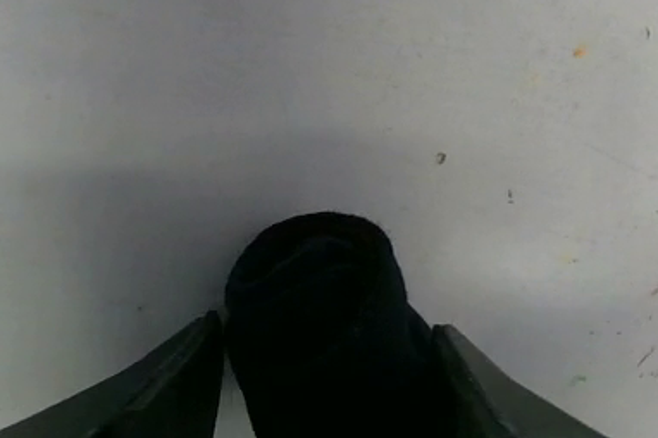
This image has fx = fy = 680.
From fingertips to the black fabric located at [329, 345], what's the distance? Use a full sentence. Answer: The gap between the jaw tips and the black fabric located at [329, 345] is about 0.9 centimetres.
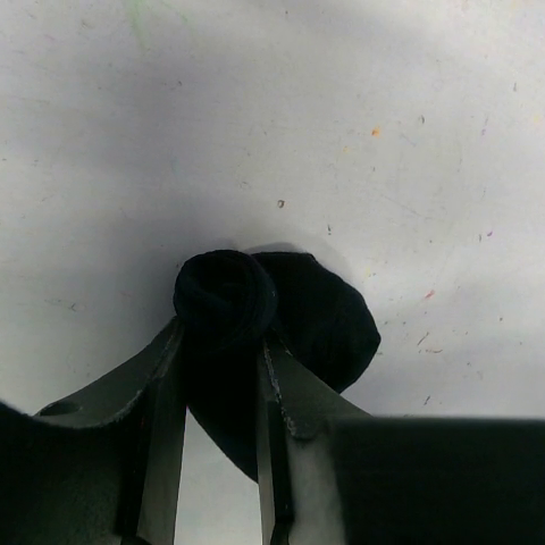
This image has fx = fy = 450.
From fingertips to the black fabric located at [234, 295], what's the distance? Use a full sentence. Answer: The gap between the jaw tips and the black fabric located at [234, 295] is about 1.6 centimetres.
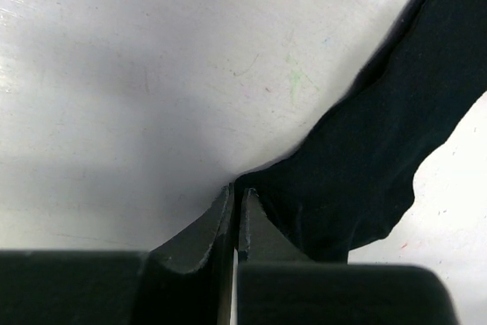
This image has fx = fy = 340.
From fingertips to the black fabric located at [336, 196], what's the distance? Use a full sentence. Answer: The gap between the jaw tips and the black fabric located at [336, 196] is about 5.7 centimetres.
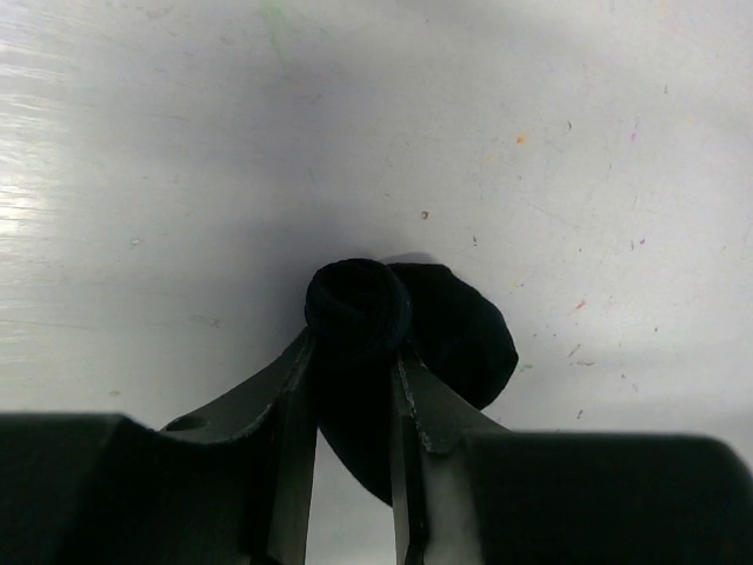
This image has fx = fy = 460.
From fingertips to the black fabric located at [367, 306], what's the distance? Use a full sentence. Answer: The gap between the jaw tips and the black fabric located at [367, 306] is about 1.5 centimetres.
